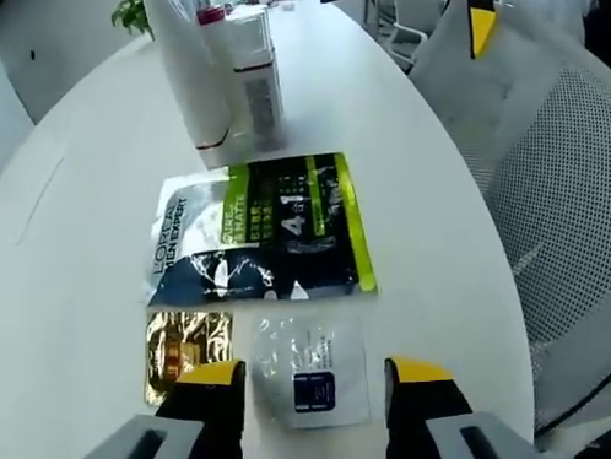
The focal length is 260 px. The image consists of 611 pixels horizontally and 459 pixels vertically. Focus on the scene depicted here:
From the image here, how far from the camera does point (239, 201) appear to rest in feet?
0.618

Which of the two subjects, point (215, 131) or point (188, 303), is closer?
point (188, 303)

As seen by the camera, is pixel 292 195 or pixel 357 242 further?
pixel 292 195

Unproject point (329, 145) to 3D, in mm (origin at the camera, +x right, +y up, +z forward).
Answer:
(21, 75, 224)

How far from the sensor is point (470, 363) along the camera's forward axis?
0.121m

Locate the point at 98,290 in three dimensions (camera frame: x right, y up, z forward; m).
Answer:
(-0.169, -0.046, 0.159)

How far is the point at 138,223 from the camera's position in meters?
0.191

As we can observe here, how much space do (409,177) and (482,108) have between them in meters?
0.172

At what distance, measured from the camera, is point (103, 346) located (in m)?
0.134

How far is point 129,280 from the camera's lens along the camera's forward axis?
162mm

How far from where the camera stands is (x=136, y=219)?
7.63 inches

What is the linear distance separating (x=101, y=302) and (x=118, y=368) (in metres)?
0.057

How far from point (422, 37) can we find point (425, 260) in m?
1.602

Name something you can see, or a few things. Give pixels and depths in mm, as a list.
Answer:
- white sachet (308, 371): 128 mm

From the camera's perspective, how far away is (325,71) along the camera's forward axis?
1.039ft

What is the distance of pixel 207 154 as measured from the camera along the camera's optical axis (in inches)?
7.49

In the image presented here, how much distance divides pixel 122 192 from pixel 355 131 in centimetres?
24.0

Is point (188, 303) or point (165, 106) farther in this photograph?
point (165, 106)
